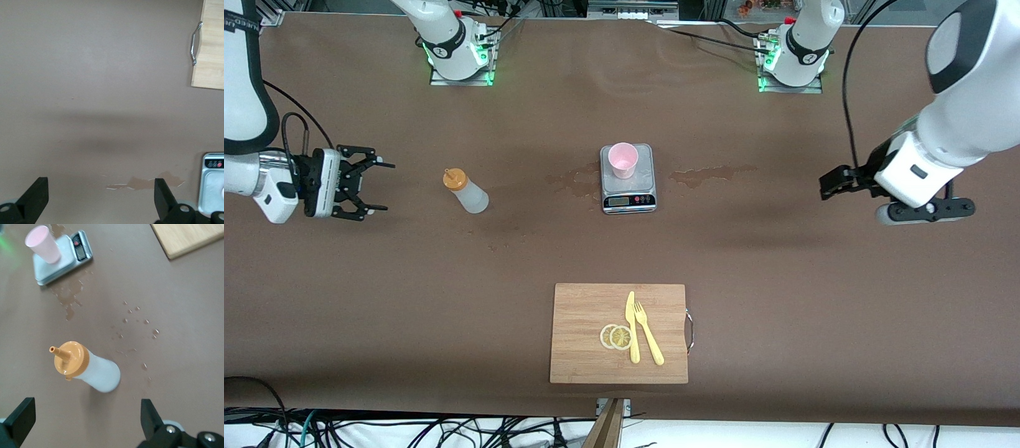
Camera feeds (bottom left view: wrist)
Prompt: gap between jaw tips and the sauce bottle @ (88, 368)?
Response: 11.7 centimeters

